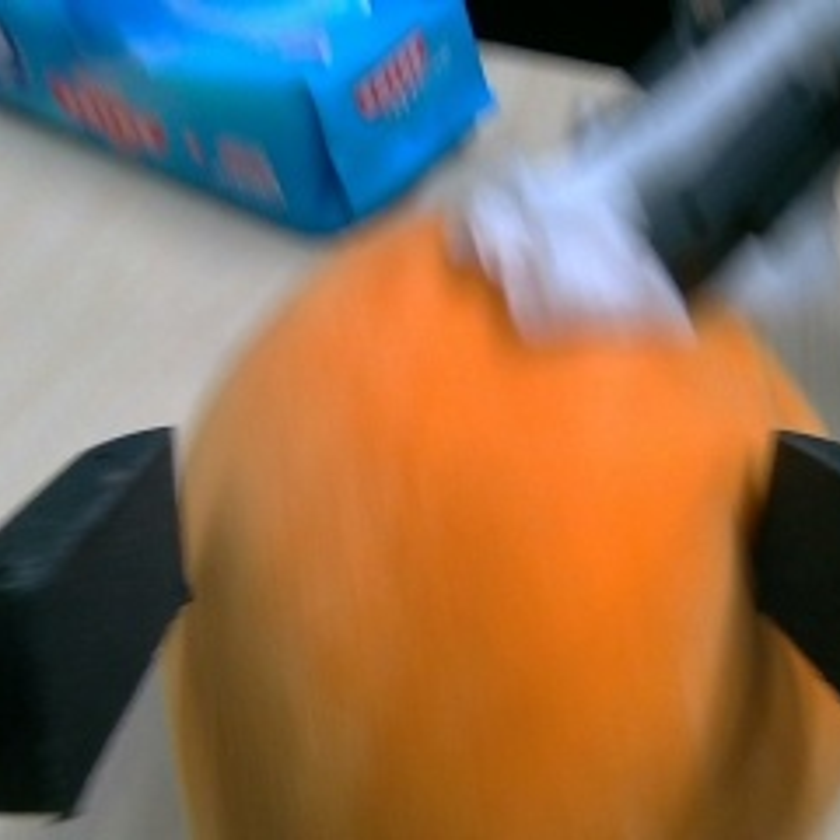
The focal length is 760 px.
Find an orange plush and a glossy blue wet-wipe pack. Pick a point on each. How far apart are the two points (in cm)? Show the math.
Orange plush: at (477, 659), depth ≈ 8.9 cm
Glossy blue wet-wipe pack: at (295, 103), depth ≈ 25.2 cm
Offset in the image plane ≈ 14.1 cm
Depth offset = 25.2 - 8.9 = 16.3 cm
Total distance = √(offset in the image plane² + depth offset²) = √(14.1² + 16.3²) = 21.6 cm
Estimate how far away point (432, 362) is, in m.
0.108
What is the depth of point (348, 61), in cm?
26.0
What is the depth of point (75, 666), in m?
0.065
